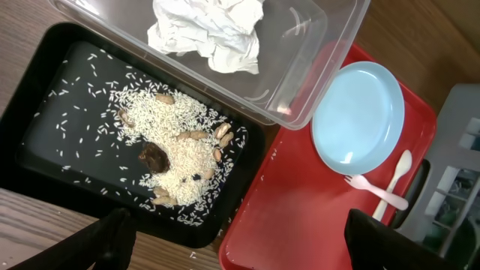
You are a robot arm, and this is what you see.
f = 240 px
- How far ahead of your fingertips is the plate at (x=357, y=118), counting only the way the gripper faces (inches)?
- 12.3 in
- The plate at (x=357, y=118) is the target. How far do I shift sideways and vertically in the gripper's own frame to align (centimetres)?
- 19.8 cm to the right, 8.3 cm down
